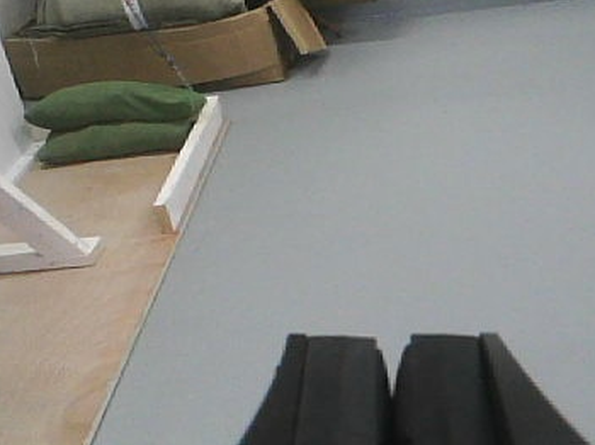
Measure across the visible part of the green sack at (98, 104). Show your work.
Actual size ≈ 47.7 cm
Endpoints: (27, 111), (203, 95)
Apparent size = √((203 − 27)² + (111 − 95)²) = 177 px
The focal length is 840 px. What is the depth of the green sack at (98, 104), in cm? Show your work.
Depth = focal length × actual size ÷ apparent size = 840 × 47.7 ÷ 177 = 226.4 cm
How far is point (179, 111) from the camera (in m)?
2.311
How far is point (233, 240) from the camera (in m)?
1.933
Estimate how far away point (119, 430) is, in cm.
142.3
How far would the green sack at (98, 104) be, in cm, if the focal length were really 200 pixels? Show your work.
Depth = focal length × actual size ÷ apparent size = 200 × 47.7 ÷ 177 = 53.9 cm
